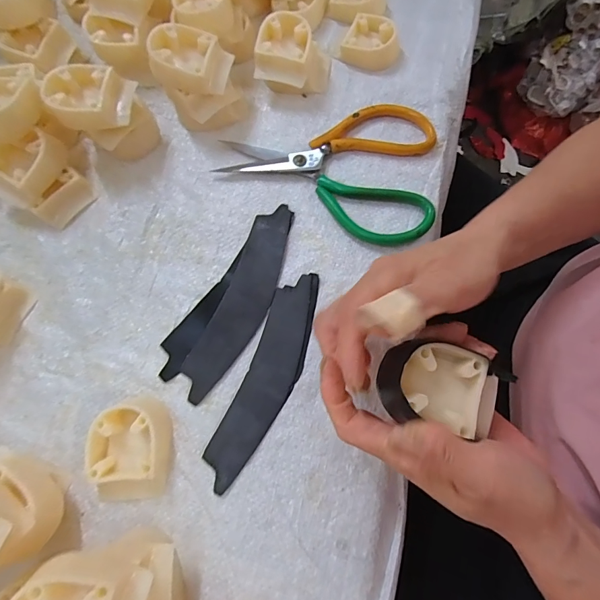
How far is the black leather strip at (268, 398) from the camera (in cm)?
28.0
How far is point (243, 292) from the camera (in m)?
0.296
